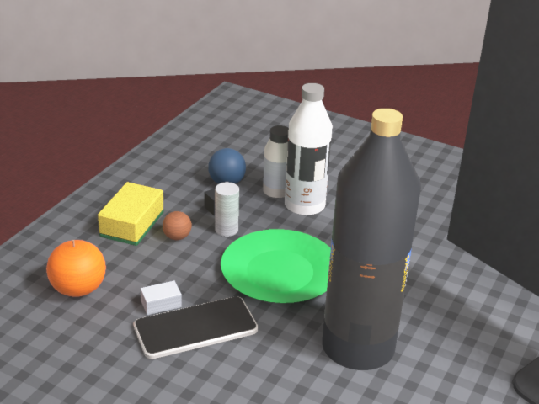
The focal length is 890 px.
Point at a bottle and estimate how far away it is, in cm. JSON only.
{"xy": [370, 247], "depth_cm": 93.4}
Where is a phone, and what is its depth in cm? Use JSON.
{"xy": [194, 326], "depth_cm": 107.1}
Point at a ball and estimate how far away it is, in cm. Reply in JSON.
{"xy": [226, 166], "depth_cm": 130.8}
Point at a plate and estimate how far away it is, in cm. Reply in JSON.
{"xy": [277, 265], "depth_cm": 118.3}
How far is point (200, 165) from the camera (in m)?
1.39
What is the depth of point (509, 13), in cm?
93.8
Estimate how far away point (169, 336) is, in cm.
105.6
